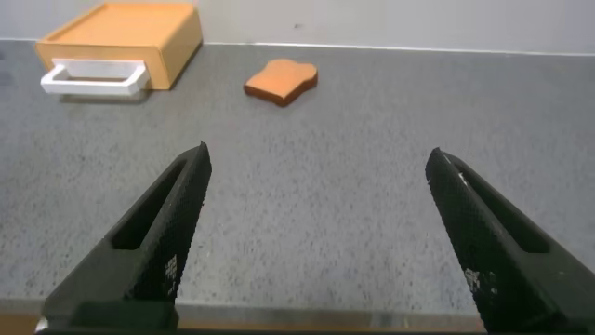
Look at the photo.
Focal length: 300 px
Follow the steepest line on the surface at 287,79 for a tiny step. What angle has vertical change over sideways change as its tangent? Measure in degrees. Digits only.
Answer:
2
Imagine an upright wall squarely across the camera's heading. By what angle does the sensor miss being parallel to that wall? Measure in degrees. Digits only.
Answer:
44
